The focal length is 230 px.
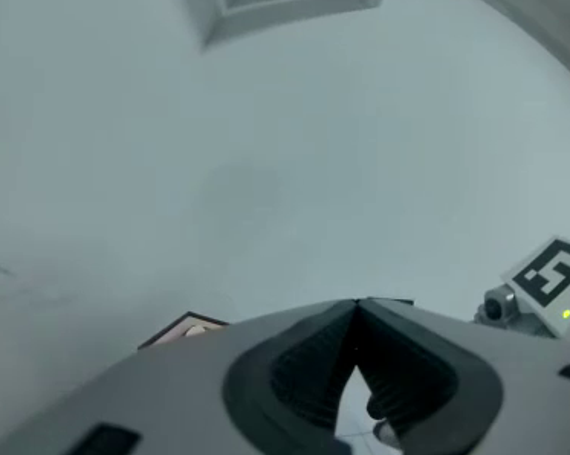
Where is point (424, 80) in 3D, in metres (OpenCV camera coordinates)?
(0.465, -0.521, 0.602)

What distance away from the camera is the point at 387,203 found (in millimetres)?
618

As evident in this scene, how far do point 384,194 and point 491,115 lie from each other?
61.9cm

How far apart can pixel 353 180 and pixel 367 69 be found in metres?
0.390

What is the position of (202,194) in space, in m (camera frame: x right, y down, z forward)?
(-0.221, -0.083, 0.625)

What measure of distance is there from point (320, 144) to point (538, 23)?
2.417 metres

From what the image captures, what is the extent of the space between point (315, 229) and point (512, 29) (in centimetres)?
159.6

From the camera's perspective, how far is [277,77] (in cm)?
61.3

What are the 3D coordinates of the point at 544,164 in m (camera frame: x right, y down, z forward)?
(1.172, -0.255, 0.598)

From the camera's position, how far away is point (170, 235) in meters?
0.630

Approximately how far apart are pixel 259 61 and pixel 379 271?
729 millimetres

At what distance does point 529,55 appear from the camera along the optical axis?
57.8 cm

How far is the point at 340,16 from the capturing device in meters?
0.602

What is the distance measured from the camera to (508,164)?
60.5cm

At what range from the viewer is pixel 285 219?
24.57 inches

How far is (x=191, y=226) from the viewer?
62.8 centimetres

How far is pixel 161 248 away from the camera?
632 millimetres

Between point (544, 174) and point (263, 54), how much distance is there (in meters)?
1.294
